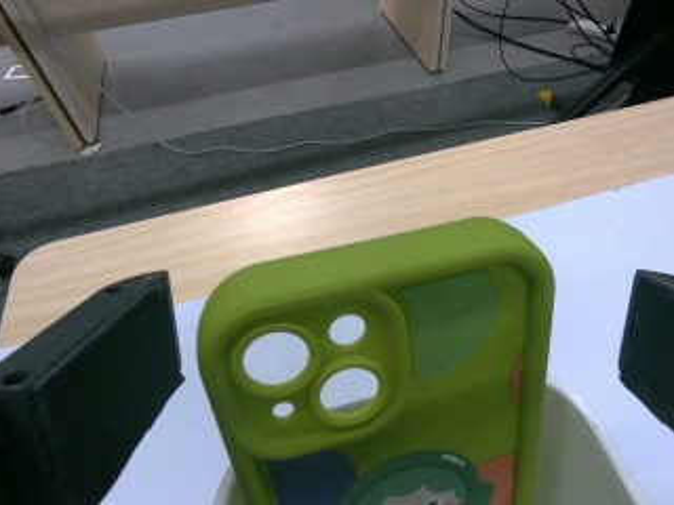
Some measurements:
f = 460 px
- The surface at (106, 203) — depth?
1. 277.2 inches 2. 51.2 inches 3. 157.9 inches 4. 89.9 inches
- 2.
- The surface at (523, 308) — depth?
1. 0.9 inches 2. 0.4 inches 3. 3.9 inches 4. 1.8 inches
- 3.
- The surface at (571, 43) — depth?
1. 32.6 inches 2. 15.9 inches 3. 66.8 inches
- 3.
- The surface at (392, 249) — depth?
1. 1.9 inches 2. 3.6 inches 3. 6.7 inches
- 2.
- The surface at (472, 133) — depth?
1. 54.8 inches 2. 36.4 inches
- 1.
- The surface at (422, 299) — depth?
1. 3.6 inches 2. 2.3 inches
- 1.
